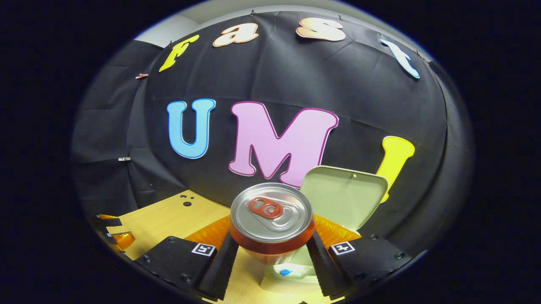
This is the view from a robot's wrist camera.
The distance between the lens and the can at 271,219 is 2.9 in.
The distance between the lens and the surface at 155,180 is 29.7 in.
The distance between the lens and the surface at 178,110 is 19.1 in.
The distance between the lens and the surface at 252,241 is 2.6 in.
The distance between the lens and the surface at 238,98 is 16.7 in.
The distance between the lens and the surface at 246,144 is 18.5 in.
